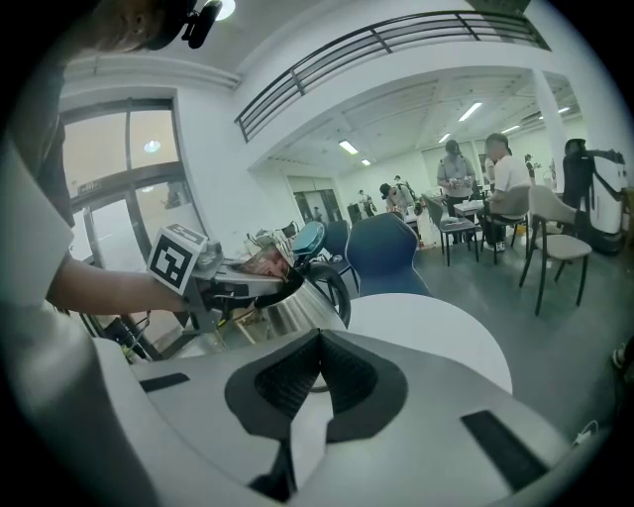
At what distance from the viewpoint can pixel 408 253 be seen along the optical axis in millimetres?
889

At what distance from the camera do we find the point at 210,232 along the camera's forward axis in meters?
2.285

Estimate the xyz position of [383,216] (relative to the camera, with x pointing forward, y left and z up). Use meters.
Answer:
(0.954, -0.440, 0.260)

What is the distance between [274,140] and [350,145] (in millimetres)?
1891

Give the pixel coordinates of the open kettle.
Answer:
(297,312)

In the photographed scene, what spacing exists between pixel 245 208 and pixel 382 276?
290.9 cm

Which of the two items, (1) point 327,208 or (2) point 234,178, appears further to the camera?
(1) point 327,208

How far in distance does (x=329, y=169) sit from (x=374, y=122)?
3.337 m

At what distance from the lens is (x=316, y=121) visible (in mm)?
2062

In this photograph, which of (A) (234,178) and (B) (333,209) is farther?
(B) (333,209)

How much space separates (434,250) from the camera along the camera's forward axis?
82.33 inches

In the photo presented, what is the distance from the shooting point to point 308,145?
10.902 ft

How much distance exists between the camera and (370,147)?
4455 millimetres

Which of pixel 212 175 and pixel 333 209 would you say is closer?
pixel 212 175

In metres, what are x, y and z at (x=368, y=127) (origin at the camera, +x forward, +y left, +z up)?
(3.010, -1.234, 3.222)

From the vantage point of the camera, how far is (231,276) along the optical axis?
19.7 centimetres

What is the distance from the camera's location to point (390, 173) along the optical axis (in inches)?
216.49

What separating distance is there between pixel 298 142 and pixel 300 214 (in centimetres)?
199.9
